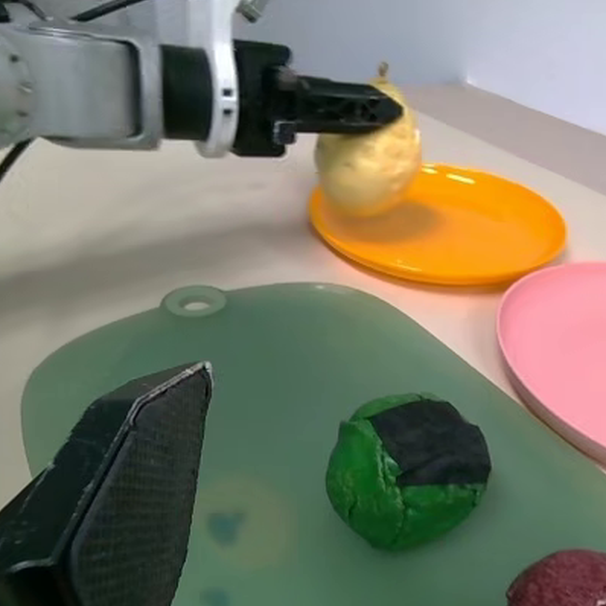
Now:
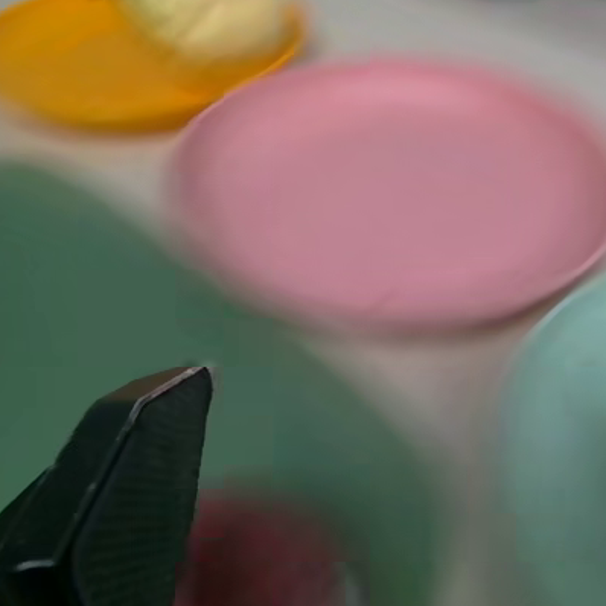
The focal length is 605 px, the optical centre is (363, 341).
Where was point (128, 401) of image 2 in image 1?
on the gripper
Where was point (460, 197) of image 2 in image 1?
out of view
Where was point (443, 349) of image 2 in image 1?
out of view
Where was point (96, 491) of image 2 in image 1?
on the gripper
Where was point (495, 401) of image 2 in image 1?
out of view
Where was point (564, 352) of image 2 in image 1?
out of view
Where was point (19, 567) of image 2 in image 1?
on the gripper
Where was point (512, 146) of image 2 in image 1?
out of view
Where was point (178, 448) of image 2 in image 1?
on the gripper
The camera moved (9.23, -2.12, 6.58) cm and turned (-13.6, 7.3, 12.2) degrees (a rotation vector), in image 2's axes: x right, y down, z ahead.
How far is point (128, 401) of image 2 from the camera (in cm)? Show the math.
In image 1: it moves with the camera, so can't triangulate
Depth ≈ 7.3 cm
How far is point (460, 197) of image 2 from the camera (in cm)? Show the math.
In image 1: out of view, so can't triangulate
Depth ≈ 27.4 cm
